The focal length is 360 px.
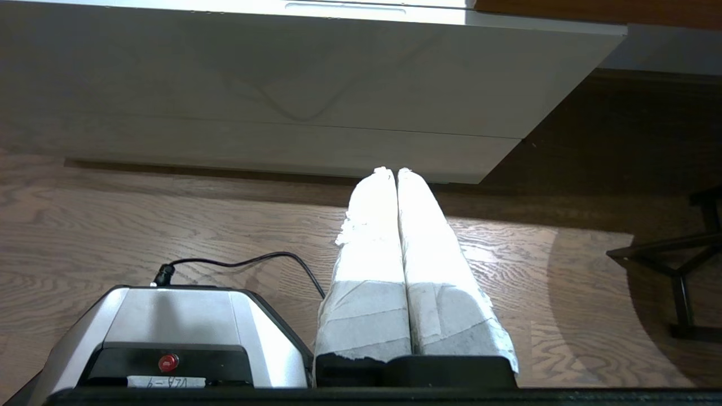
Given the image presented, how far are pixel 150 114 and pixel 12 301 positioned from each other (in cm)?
68.0

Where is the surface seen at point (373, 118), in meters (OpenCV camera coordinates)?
(0.014, -0.135, 0.562)

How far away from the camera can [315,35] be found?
39.2 cm

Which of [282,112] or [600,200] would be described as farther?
[600,200]

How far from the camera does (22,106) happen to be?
1.982 ft

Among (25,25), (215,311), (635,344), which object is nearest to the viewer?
(25,25)

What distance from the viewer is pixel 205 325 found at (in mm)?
614

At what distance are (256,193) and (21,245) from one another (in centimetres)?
60.5

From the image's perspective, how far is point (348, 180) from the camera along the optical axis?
0.928 metres

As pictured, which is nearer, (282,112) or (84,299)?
(282,112)

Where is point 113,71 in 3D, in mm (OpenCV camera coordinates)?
(-336, -180, 479)

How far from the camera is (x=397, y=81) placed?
1.523ft

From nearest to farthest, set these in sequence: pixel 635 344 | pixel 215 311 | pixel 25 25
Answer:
pixel 25 25 < pixel 215 311 < pixel 635 344

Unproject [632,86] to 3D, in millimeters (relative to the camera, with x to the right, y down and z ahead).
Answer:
(733, -325, 980)

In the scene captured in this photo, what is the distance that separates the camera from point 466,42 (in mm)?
386

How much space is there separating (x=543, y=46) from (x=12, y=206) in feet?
4.078

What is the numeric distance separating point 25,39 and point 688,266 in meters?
1.285

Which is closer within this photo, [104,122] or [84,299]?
[104,122]

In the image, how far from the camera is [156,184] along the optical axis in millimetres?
938

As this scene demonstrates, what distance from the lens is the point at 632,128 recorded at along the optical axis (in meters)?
0.948

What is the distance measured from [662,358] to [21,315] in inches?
58.87

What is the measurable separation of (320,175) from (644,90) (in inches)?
35.69

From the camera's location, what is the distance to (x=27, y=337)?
84.4 centimetres
